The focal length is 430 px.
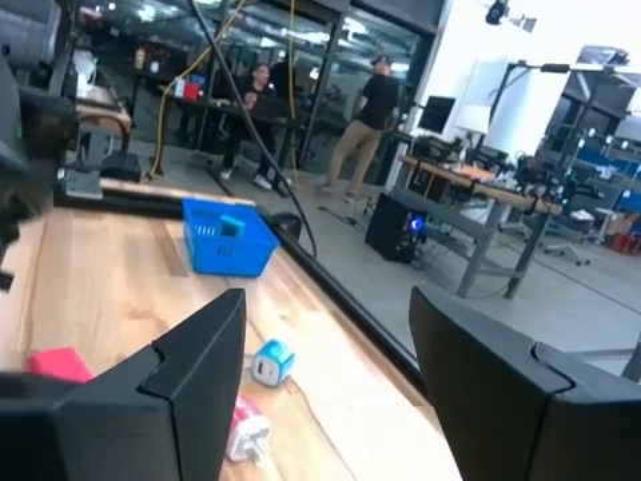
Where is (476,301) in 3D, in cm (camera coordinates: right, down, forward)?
(115.8, 45.3, 330.3)

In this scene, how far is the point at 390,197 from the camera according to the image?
148.10 inches

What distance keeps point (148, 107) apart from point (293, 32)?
5.879 ft

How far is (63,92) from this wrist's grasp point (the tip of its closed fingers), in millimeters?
210

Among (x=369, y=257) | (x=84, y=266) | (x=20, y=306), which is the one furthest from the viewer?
(x=369, y=257)

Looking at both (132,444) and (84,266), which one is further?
(84,266)

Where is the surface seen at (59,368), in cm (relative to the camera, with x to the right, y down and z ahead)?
(-17.8, 8.7, 28.5)

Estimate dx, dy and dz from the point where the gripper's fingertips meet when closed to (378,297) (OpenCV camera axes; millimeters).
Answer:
(367, 348, 2723)

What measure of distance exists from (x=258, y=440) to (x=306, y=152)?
514.9 cm

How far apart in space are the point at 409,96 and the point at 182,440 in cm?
626.4

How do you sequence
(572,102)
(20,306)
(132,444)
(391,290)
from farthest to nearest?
(572,102) > (391,290) > (20,306) > (132,444)

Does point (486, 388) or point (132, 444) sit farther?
point (486, 388)

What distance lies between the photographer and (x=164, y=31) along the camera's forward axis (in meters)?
4.140

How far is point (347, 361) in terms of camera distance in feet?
1.536

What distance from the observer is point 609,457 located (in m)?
0.051

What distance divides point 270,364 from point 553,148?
4.963 meters

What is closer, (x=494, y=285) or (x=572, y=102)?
(x=494, y=285)

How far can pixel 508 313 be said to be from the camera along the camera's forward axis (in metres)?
3.280

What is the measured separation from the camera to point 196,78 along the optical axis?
4131 mm

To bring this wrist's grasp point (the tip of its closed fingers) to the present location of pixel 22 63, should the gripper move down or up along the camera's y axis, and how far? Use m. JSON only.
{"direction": "up", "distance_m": 0.110}

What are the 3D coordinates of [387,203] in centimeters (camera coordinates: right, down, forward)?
(57.7, -31.8, 378.3)

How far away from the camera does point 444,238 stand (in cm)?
380.7

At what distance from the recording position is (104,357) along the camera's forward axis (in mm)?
355

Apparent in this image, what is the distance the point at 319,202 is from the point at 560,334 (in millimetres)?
2663

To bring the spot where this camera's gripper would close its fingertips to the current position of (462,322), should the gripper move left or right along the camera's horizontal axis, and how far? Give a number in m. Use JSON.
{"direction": "right", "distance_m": 0.023}

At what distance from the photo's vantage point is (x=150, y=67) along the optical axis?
416.0 centimetres

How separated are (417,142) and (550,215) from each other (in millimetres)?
1322
